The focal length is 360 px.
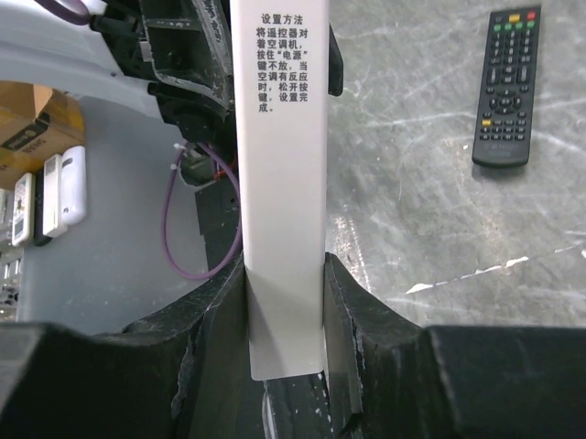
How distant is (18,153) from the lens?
609 mm

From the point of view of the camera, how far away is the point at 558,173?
329 millimetres

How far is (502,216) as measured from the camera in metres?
0.34

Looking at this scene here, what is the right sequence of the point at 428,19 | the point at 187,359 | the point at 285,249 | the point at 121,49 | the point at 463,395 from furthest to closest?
1. the point at 428,19
2. the point at 121,49
3. the point at 285,249
4. the point at 187,359
5. the point at 463,395

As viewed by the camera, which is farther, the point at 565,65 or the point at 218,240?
the point at 218,240

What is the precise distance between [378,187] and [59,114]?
56.0 cm

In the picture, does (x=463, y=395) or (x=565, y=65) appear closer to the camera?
(x=463, y=395)

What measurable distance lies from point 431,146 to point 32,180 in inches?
26.66

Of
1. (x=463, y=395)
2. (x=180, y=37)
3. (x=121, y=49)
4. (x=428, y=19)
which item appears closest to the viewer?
(x=463, y=395)

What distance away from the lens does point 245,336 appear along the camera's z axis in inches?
5.22

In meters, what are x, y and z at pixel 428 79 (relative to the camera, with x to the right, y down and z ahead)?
(0.148, -0.158, 0.409)

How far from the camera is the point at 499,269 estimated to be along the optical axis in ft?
1.07

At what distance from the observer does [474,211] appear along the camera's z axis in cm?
34.8

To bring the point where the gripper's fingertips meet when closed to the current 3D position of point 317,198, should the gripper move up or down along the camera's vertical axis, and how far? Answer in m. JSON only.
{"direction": "up", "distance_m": 0.025}

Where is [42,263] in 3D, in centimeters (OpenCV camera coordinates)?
(-43.0, 7.8, 59.7)

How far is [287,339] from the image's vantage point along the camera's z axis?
0.14m

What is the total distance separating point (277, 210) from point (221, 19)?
9.2 centimetres

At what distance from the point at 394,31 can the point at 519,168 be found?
232 mm

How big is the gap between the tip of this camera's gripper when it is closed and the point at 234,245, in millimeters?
291

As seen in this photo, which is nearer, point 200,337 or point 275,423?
point 200,337

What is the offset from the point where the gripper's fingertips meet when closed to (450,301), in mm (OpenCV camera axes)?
(147, 60, 185)

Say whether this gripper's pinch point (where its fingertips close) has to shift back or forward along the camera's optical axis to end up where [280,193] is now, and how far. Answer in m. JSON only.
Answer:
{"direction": "back", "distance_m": 0.032}

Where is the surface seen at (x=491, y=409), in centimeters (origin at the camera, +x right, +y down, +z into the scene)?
(1.6, 1.6, 2.9)

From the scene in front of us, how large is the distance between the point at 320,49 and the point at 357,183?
30.7 cm

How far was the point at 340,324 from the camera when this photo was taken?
8.5 centimetres

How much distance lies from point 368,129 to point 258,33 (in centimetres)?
33.5

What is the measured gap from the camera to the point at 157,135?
56.7cm
